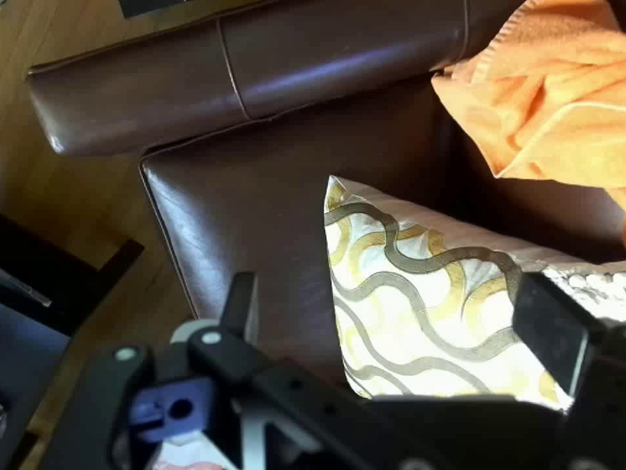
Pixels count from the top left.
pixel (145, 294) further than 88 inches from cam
nope
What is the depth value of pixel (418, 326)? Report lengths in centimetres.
64.9 centimetres
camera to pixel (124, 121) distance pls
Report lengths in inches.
23.1 inches
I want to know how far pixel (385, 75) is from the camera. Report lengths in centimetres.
60.1 centimetres
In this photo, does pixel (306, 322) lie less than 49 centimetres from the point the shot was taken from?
nope
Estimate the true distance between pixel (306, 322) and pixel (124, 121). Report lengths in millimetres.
474 millimetres
